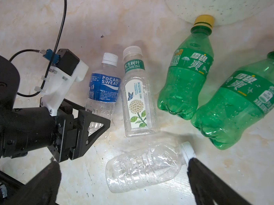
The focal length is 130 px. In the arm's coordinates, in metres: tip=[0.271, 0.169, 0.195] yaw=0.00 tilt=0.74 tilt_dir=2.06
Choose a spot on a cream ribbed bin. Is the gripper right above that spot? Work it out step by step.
Cream ribbed bin: pixel (226, 0)
Where the gripper would land: (159, 133)
Offset right in the picture ~ 0.109 m
Offset up in the picture ~ 0.179 m
Picture right, in the arm's axes = (cos(yaw), sin(yaw)) = (cos(0.00), sin(0.00)) = (1.000, 0.000)
Picture up, in the arm's axes = (-sin(yaw), cos(yaw)) = (0.000, 1.000)
Move = offset right * picture right + offset up * picture up = 0.109 * (1.000, 0.000) + 0.179 * (0.000, 1.000) = (0.109, 0.179) m
New position = tip + move = (0.271, 0.169) + (0.109, 0.179) = (0.380, 0.348) m
Length of the move = sqrt(0.109**2 + 0.179**2) = 0.210 m
Lined up (within 0.02 m)? 0.210 >= 0.02, so no
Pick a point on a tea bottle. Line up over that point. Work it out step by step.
Tea bottle: pixel (137, 101)
Where the gripper would land: (159, 133)
Offset right in the picture ~ -0.023 m
Offset up in the picture ~ 0.055 m
Picture right, in the arm's axes = (cos(yaw), sin(yaw)) = (cos(0.00), sin(0.00)) = (1.000, 0.000)
Picture up, in the arm's axes = (-sin(yaw), cos(yaw)) = (0.000, 1.000)
Move = offset right * picture right + offset up * picture up = -0.023 * (1.000, 0.000) + 0.055 * (0.000, 1.000) = (-0.023, 0.055) m
New position = tip + move = (0.271, 0.169) + (-0.023, 0.055) = (0.248, 0.224) m
Length of the move = sqrt((-0.023)**2 + 0.055**2) = 0.060 m
Lined up already (within 0.02 m)? 0.060 >= 0.02, so no
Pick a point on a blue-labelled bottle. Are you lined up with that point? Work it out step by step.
Blue-labelled bottle: pixel (104, 87)
Where the gripper would land: (159, 133)
Offset right in the picture ~ -0.086 m
Offset up in the picture ~ 0.082 m
Picture right, in the arm's axes = (cos(yaw), sin(yaw)) = (cos(0.00), sin(0.00)) = (1.000, 0.000)
Picture up, in the arm's axes = (-sin(yaw), cos(yaw)) = (0.000, 1.000)
Move = offset right * picture right + offset up * picture up = -0.086 * (1.000, 0.000) + 0.082 * (0.000, 1.000) = (-0.086, 0.082) m
New position = tip + move = (0.271, 0.169) + (-0.086, 0.082) = (0.185, 0.251) m
Length of the move = sqrt((-0.086)**2 + 0.082**2) = 0.119 m
Lined up (within 0.02 m)? 0.119 >= 0.02, so no
